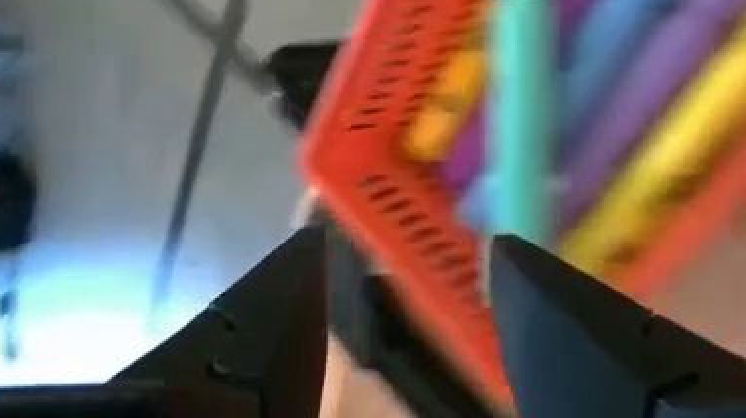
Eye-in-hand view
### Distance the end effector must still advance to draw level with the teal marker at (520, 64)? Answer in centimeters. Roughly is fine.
8 centimeters.

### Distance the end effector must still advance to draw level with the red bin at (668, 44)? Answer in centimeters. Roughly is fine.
8 centimeters.

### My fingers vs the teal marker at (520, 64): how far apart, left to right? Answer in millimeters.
36 millimeters right.

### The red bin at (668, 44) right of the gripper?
Yep.

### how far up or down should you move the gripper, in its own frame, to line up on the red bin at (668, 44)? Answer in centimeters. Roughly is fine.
2 centimeters up.

